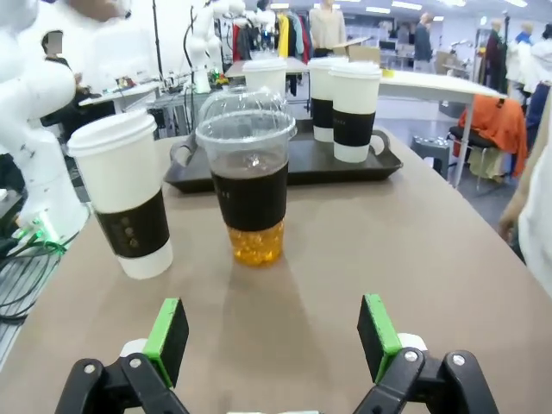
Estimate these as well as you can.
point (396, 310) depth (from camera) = 27 centimetres
